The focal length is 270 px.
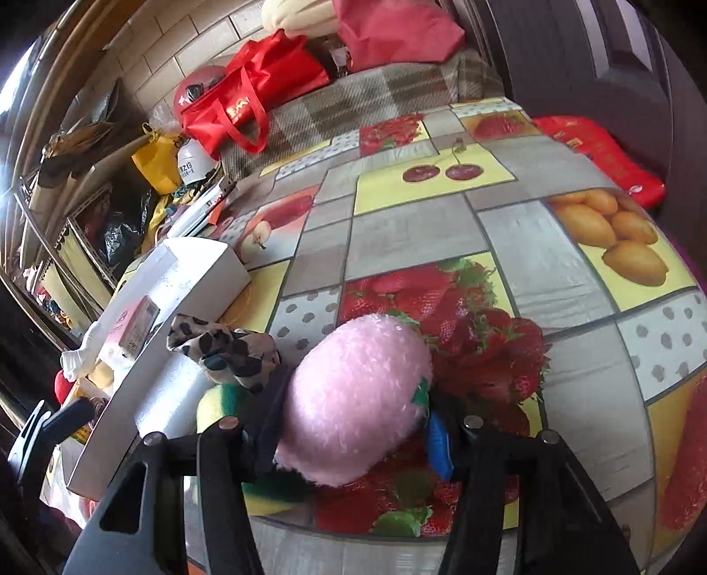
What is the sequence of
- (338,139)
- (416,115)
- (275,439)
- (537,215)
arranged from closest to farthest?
(275,439), (537,215), (416,115), (338,139)

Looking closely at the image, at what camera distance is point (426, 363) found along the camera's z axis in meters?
0.096

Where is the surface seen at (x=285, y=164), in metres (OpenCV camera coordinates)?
(-0.123, -0.253, 0.456)

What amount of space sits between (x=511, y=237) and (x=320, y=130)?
0.567 m

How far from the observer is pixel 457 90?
402 mm

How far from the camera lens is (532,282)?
0.128m

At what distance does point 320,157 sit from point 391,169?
16.9 cm

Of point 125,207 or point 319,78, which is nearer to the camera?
point 319,78

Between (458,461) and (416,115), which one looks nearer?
(458,461)

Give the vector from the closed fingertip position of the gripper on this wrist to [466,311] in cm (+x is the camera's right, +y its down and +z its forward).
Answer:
(6.1, -3.0, 0.8)

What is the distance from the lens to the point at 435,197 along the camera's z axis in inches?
8.59

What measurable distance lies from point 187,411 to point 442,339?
16.4 cm

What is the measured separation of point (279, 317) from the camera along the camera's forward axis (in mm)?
195

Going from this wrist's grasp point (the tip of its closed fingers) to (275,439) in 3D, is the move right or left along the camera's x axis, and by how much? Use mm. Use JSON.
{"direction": "left", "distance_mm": 27}

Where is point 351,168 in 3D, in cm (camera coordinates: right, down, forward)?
(0.1, -17.7, 33.8)

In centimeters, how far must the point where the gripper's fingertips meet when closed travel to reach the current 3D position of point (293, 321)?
7.3

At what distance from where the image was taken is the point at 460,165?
0.243 meters

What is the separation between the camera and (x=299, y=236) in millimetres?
262

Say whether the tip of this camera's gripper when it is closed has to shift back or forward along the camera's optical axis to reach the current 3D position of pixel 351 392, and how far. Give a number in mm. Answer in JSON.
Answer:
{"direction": "back", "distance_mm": 44}

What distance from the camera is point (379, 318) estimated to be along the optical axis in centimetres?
10.4

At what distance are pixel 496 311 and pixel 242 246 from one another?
283mm

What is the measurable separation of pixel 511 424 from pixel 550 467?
44mm

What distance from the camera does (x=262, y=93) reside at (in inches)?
18.19

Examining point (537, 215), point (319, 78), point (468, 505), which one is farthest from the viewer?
point (319, 78)

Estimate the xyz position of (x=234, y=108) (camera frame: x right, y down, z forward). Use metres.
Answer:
(-0.280, -0.462, 0.495)

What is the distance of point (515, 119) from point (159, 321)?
54.3cm

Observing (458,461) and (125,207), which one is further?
(125,207)
